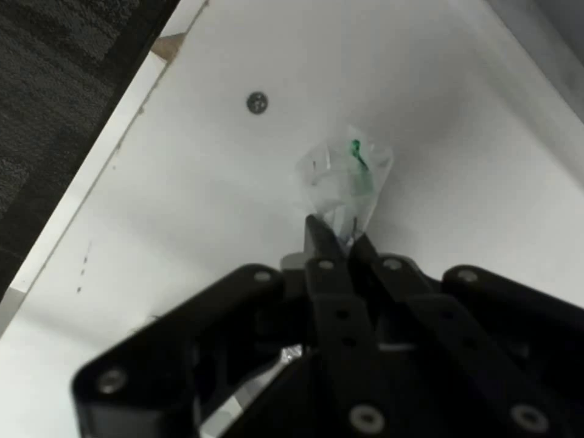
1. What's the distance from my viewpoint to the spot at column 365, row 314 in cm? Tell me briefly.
About 9.9 cm.
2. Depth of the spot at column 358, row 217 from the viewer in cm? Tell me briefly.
Roughly 17.5 cm.
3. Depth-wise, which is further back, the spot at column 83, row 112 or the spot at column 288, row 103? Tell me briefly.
Looks like the spot at column 83, row 112.
